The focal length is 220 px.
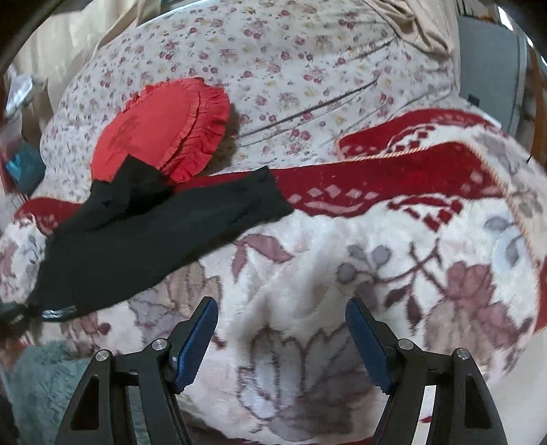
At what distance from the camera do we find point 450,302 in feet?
0.48

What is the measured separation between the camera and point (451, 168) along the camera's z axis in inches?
9.38

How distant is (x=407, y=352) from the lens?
57 mm

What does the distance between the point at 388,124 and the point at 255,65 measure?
1.244 ft

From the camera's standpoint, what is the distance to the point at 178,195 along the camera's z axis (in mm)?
335

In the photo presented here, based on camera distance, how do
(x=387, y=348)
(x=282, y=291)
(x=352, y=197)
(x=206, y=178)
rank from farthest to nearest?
(x=206, y=178), (x=352, y=197), (x=282, y=291), (x=387, y=348)

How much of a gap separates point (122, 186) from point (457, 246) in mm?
511

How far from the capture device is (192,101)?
0.40 meters

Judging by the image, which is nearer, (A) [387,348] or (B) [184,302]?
(A) [387,348]

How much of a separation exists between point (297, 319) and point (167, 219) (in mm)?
225

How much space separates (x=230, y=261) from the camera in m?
0.23

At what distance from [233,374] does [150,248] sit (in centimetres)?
18.9

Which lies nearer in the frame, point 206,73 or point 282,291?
point 282,291

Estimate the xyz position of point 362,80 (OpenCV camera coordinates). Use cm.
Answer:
(23.2, -38.4, 44.8)

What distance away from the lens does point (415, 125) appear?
1.187 feet

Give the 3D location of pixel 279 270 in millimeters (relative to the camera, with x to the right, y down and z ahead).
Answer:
(7, 49, 220)

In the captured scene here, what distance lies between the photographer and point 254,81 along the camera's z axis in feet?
1.58

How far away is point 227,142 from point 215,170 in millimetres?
83

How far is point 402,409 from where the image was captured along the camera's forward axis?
3.5 centimetres

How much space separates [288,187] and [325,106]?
30.9 centimetres

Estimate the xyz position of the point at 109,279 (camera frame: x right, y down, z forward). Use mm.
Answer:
(-228, 72, 227)

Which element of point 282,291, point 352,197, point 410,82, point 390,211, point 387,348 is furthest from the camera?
point 410,82
